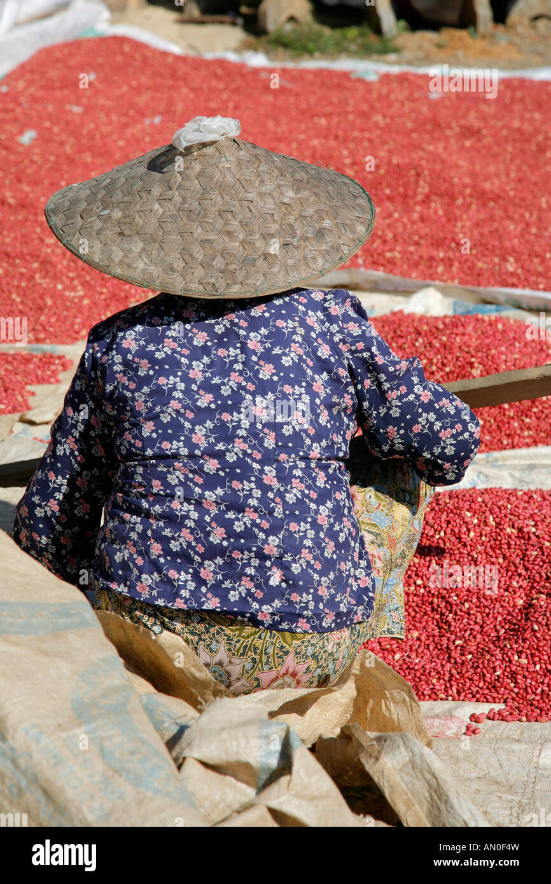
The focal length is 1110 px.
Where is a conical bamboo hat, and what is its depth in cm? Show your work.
Pixel: (215, 221)
Edges: (48, 219), (374, 219)
Span in pixels = 374 - 48 = 326 px
Actual span ≈ 45.6 cm
Distance from the camera = focal length * actual span / span in pixels = 1110 * 45.6 / 326 = 155.3 cm
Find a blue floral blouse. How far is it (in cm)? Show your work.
Pixel: (233, 455)
Edges: (18, 514), (460, 401)
Span in pixels = sqrt((460 - 18)^2 + (514 - 401)^2) = 456 px
Actual span ≈ 61.4 cm
Distance from the camera = focal length * actual span / span in pixels = 1110 * 61.4 / 456 = 149.5 cm
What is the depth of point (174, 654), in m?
1.452
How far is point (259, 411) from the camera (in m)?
1.465
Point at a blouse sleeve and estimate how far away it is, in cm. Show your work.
Pixel: (70, 484)
Edges: (54, 572), (90, 337)
Span in pixels = sqrt((90 - 54)^2 + (572 - 337)^2) = 238 px
Actual span ≈ 34.8 cm
Distance from the camera = focal length * actual span / span in pixels = 1110 * 34.8 / 238 = 162.3 cm
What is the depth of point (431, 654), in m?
1.810
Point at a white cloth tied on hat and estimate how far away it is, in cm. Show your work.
Pixel: (206, 131)
Edges: (172, 138), (240, 124)
Span in pixels = sqrt((240 - 172)^2 + (138 - 124)^2) = 69 px
Actual span ≈ 9.6 cm
Distance from the camera = focal length * actual span / span in pixels = 1110 * 9.6 / 69 = 154.4 cm
